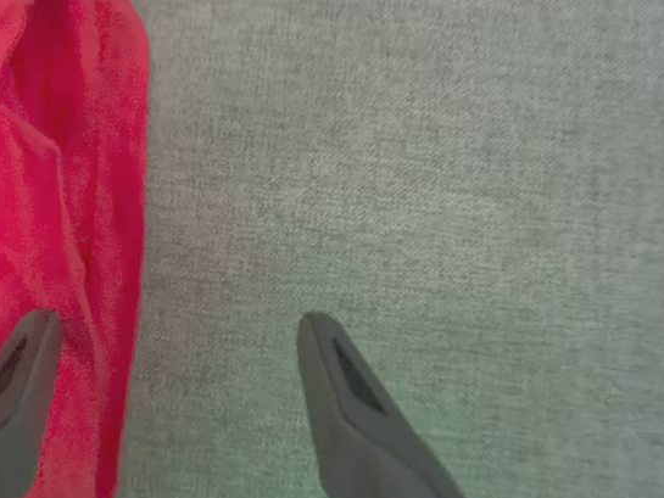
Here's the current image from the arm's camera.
Query: Which of the red hem at (x=73, y=188) or pixel (x=409, y=399) is the shorter distance from the camera?
Result: Of pixel (x=409, y=399) and the red hem at (x=73, y=188), the one nearer the lens is the red hem at (x=73, y=188).
Query: Check: pixel (x=118, y=178) nearer than 64 millimetres to camera? Yes or no?
Result: No
Query: Estimate how far from the lens pixel (x=396, y=370) is. Roughly is fine.
Result: Pixel (x=396, y=370) is at a depth of 139 millimetres.
Query: Based on this photo, what's the distance between pixel (x=345, y=135) and pixel (x=598, y=229)? Roughly is fine.
Result: The real-world distance between pixel (x=345, y=135) and pixel (x=598, y=229) is approximately 59 millimetres.
Query: Straight-line distance, pixel (x=637, y=443) to the red hem at (x=73, y=188)? Roughly is fine.
Result: Measured point to point, pixel (x=637, y=443) and the red hem at (x=73, y=188) are 132 millimetres apart.
Query: Pixel (x=598, y=229) — depth? Roughly is fine.
Result: Pixel (x=598, y=229) sits 152 millimetres from the camera.
